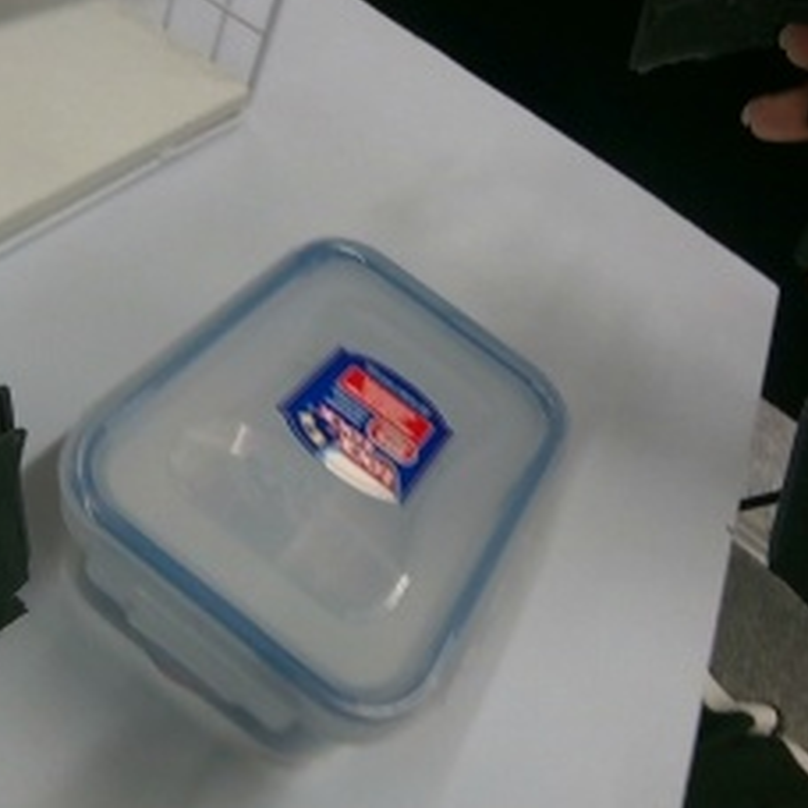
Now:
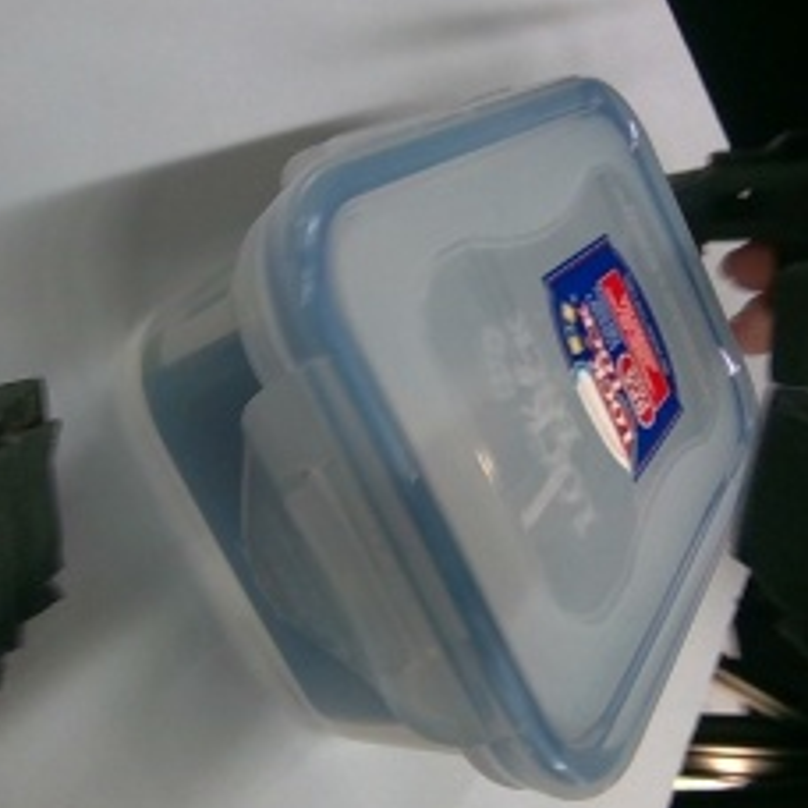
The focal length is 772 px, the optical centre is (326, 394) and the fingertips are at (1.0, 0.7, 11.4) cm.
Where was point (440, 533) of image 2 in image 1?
[215, 600]
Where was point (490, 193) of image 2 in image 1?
[221, 376]
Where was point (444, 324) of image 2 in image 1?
[196, 477]
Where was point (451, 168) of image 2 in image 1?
[184, 378]
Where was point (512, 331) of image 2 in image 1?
[254, 456]
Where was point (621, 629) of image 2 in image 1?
[421, 606]
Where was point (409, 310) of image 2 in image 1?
[166, 482]
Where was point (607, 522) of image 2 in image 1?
[377, 543]
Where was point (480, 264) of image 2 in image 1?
[219, 427]
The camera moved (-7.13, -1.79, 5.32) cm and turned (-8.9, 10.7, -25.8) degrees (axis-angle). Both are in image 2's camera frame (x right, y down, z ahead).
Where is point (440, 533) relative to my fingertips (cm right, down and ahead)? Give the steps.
Same point in image 1: (215, 600)
Lens distortion: small
Corrected for the turn = (215, 600) rotated by (8.9, -10.7, 25.8) degrees = (15, 384)
Parallax in x = 15 - 440 = -425 px
Pixels from centre = 15 - 326 = -311 px
Depth = (focal length * move right - pixels from centre * move ahead) / parallax = (772 * (-7.13) - (-311) * 5.32) / (-425) = (-5504.36 - (-1654.52)) / (-425) = -3849.84 / (-425) = 9.1 cm
Right of the camera = (x - centre x) * depth / focal length = (440 - 326) * 9.1 / 772 = 1.3 cm
Down from the camera = (y - centre y) * depth / focal length = (533 - 394) * 9.1 / 772 = 1.6 cm
From the fingertips = (right, down, depth) - fingertips = (1.3, 1.6, 9.1) - (1.0, 0.7, 11.4) = (0.3, 0.9, -2.3) cm
Is that point where the fingertips would close? yes
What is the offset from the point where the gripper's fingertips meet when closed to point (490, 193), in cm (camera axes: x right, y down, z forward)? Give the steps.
Same point in image 1: (221, 376)
Lens distortion: small
Corrected for the turn = (221, 376) rotated by (8.9, -10.7, 25.8) degrees = (117, 174)
Parallax in x = 117 - 490 = -373 px
Pixels from centre = 117 - 326 = -209 px
Depth = (focal length * move right - pixels from centre * move ahead) / parallax = (772 * (-7.13) - (-209) * 5.32) / (-373) = (-5504.36 - (-1111.88)) / (-373) = -4392.48 / (-373) = 11.8 cm
Right of the camera = (x - centre x) * depth / focal length = (490 - 326) * 11.8 / 772 = 2.5 cm
Down from the camera = (y - centre y) * depth / focal length = (193 - 394) * 11.8 / 772 = -3.1 cm
From the fingertips = (right, down, depth) - fingertips = (2.5, -3.1, 11.8) - (1.0, 0.7, 11.4) = (1.5, -3.8, 0.4) cm
Is that point where the fingertips would close? no
